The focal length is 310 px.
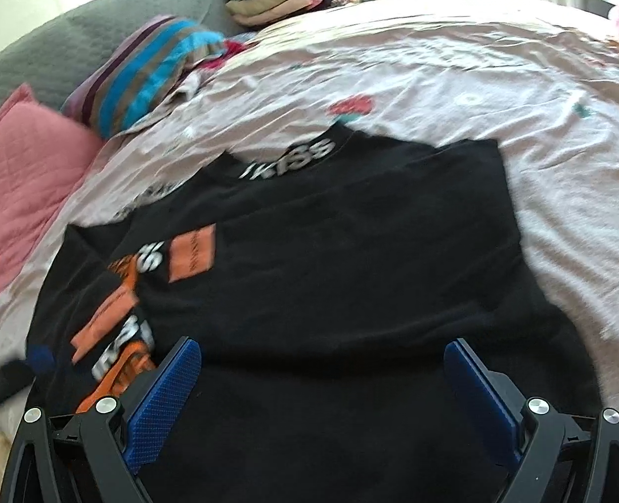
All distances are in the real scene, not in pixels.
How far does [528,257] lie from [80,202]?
661 mm

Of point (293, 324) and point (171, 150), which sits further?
point (171, 150)

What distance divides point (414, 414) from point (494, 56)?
0.52m

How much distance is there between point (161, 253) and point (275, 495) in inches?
8.46

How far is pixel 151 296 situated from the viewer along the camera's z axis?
224 millimetres

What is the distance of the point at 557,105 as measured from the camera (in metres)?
0.23

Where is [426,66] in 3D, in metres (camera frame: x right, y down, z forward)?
(0.173, -0.280, 0.369)

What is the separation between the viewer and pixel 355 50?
49.0 centimetres

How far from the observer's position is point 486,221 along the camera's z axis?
165mm

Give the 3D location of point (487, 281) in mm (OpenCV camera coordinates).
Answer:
(98, 16, 146)

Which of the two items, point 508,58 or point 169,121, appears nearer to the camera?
point 508,58

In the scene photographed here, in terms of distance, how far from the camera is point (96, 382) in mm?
162

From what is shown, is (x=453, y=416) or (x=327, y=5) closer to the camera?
(x=453, y=416)

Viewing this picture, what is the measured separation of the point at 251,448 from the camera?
12.4cm

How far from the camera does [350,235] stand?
203mm

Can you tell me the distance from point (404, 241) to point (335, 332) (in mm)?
73

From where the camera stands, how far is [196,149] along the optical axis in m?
0.38

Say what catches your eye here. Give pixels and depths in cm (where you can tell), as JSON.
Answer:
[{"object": "bed", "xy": [423, 56], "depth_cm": 39.3}, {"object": "black shirt", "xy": [350, 254], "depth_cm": 19.3}, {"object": "striped pillow", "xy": [152, 66], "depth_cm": 66.3}, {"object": "pink pillow", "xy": [3, 190]}]
